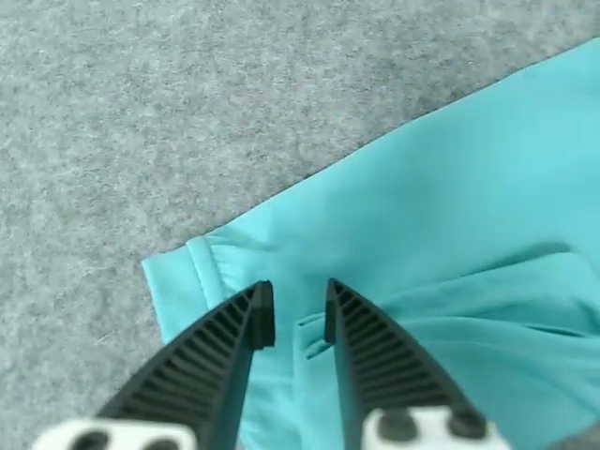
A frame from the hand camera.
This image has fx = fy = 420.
The teal shirt at <450, 235> is how far from the camera, in meters? A rough figure will do.
Answer:
0.18 meters.
Guess how far point <383, 378> is from the lens. Use meters. A rough figure will do.
Answer:
0.09 meters.
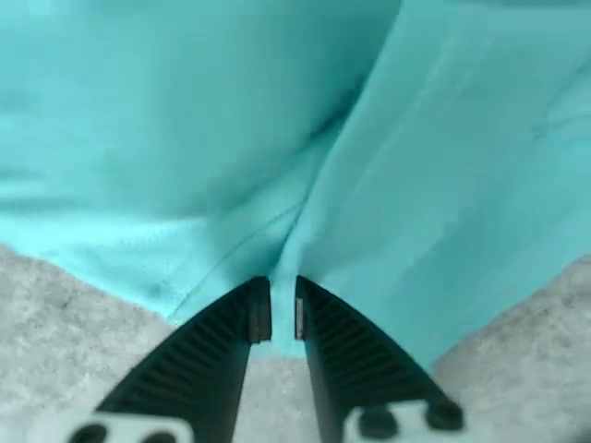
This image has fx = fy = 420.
Point <225, 376> is how far from the camera, in meters? A rough figure will do.
Answer:
0.09 meters.
Guess how far the teal shirt at <184, 138> is from the lens. Use meters. A rough figure will do.
Answer:
0.11 meters.
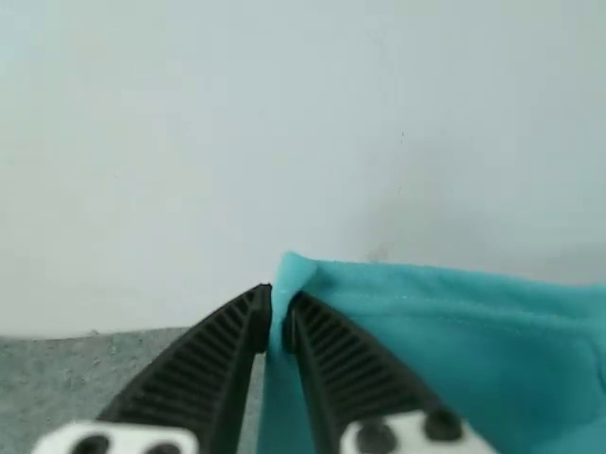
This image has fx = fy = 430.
Point <108, 286> is how far from the camera, in meters? A rough figure will do.
Answer:
0.41 meters.
Guess how far point <190, 219> is from the lens. Use meters. A rough figure will do.
Answer:
0.37 meters.
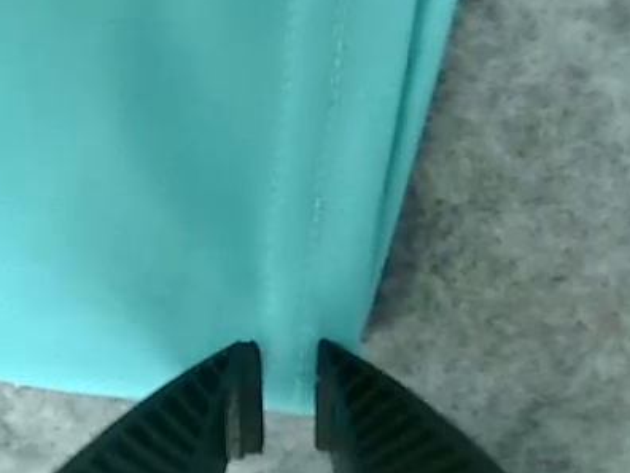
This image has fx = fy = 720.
The teal shirt at <116, 104> is how far from the camera, in meters? A rough figure will do.
Answer:
0.11 meters.
Guess how far point <460, 435> is from the lens. Use meters. A rough figure will do.
Answer:
0.10 meters.
